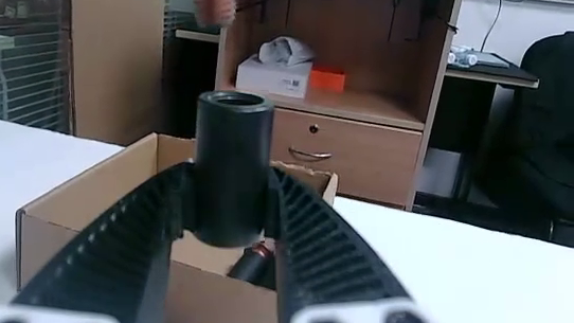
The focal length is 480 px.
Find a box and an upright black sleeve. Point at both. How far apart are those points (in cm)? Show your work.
Box: pixel (71, 205), depth ≈ 29.8 cm
Upright black sleeve: pixel (234, 166), depth ≈ 11.8 cm
Difference across the image ≈ 11.5 cm
Depth difference = 29.8 - 11.8 = 18.0 cm
Straight-line distance = √(difference across the image² + depth difference²) = √(11.5² + 18.0²) = 21.4 cm
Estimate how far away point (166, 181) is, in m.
0.121
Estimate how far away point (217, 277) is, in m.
0.226
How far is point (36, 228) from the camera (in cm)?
25.6
